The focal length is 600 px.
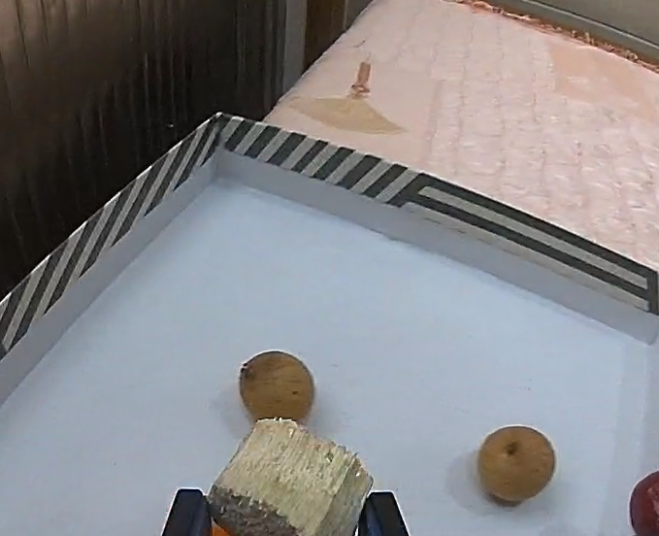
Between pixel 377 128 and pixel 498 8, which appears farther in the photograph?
pixel 498 8

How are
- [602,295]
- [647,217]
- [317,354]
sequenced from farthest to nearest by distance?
[647,217] > [602,295] > [317,354]

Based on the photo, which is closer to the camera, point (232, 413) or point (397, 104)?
point (232, 413)

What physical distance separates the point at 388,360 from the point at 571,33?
52.2 cm

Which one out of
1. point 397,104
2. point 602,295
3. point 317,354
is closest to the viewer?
point 317,354

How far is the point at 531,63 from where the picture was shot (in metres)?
0.479

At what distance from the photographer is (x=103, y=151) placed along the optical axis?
435mm

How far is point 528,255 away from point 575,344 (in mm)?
42

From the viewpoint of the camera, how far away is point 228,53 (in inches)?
23.62

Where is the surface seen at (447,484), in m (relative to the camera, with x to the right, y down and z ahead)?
(0.040, 0.069, 0.183)

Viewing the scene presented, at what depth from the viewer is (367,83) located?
399mm

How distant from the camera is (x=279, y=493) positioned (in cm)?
10.1

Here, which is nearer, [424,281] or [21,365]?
[21,365]

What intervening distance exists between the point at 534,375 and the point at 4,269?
1.048 ft

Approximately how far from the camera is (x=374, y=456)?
188 millimetres

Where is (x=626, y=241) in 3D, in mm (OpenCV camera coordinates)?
(164, -20, 303)

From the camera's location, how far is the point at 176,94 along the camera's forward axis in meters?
0.520

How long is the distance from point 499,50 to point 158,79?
293mm

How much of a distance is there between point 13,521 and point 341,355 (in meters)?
0.128

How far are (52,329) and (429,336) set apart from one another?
0.469 feet

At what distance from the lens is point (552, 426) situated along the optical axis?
205 millimetres

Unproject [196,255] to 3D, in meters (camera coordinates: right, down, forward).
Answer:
(-0.056, -0.006, 0.248)

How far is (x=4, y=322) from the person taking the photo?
17.5 centimetres
